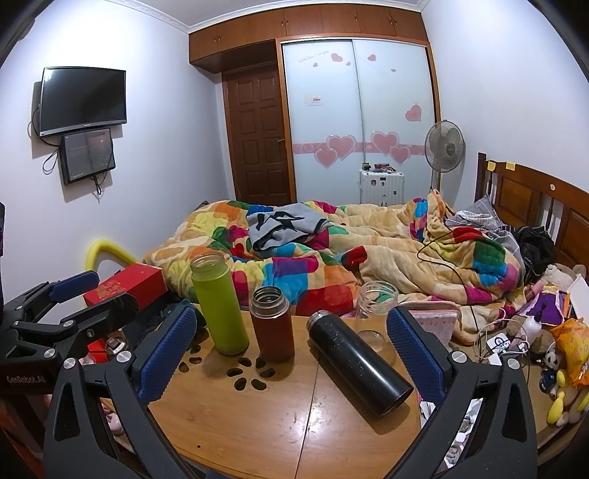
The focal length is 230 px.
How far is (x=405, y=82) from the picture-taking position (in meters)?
1.581

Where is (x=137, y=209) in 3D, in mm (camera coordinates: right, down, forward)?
(-1151, -275, 1449)

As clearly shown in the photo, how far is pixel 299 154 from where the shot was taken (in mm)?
2145

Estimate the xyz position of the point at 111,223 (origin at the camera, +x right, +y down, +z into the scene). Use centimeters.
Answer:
(-119.9, -14.4, 119.3)

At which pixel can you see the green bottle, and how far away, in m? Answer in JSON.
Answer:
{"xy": [218, 306], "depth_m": 0.328}

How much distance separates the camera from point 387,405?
208 mm

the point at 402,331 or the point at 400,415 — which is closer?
the point at 402,331

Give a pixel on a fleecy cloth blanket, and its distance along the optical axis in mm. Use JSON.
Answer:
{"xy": [387, 254], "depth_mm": 675}

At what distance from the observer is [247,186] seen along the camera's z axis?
296.3 cm

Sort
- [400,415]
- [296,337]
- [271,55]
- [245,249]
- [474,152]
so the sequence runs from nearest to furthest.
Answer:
1. [400,415]
2. [296,337]
3. [245,249]
4. [474,152]
5. [271,55]

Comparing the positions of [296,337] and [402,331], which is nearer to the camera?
[402,331]

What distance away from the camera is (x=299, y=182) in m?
2.267

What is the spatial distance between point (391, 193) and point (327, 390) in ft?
5.611

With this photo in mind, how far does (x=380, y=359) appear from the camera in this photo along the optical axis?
272 mm

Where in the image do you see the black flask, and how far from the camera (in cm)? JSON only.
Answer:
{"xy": [359, 363], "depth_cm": 27.2}

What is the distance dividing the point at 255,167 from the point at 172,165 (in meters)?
1.220

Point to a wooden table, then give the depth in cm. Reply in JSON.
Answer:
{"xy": [257, 416], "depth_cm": 25.6}

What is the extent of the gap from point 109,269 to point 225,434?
1.456m

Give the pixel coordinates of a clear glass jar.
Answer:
[376, 313]

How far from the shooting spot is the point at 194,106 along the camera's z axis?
204.9 cm

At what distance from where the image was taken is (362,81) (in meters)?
1.687

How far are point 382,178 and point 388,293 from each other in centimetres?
157.0
